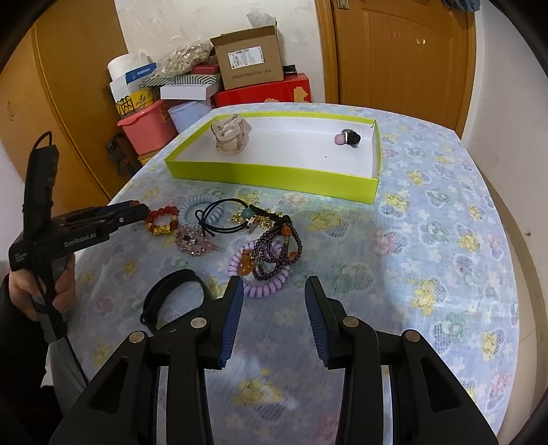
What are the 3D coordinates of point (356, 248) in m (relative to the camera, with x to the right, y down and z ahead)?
(0.071, 0.016, 0.170)

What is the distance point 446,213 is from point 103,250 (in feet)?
1.41

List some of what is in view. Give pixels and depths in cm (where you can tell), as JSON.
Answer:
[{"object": "small pink-and-black hair tie", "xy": [346, 137]}, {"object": "wooden door", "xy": [400, 51]}, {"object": "table", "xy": [427, 240], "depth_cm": 16.1}, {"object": "dark bead bracelet", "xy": [270, 263]}, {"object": "black band", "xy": [174, 301]}, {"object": "pink rhinestone clip", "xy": [192, 240], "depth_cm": 19.7}]

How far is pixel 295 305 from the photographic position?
14.9 cm

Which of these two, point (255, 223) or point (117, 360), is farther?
point (255, 223)

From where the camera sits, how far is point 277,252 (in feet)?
0.56

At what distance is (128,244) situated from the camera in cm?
21.7

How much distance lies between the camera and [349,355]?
6.3 cm

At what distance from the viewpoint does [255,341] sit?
0.445 feet

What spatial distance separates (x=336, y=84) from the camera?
0.79m

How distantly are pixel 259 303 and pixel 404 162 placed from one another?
0.826ft

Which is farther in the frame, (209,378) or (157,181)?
(157,181)

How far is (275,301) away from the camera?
0.503 ft

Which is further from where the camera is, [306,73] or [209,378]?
[306,73]

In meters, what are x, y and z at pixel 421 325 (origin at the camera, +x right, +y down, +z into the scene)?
(0.112, 0.072, 0.118)

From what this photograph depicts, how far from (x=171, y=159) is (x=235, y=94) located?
628 mm

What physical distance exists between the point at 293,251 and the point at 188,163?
7.08 inches

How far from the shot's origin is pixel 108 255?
21.2cm
